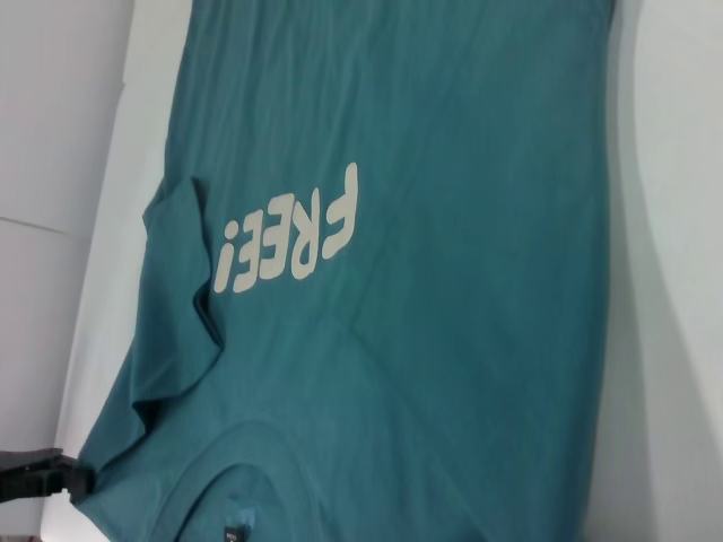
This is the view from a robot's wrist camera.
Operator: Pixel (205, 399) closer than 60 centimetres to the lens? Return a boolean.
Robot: True
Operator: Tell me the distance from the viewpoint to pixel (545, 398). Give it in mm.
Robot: 225 millimetres
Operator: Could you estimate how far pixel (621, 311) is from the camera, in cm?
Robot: 21.4 centimetres
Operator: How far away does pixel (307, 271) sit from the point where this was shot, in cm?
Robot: 38.3 centimetres
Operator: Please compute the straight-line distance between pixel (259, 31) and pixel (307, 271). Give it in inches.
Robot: 9.3 inches
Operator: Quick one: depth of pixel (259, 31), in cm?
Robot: 52.4 centimetres
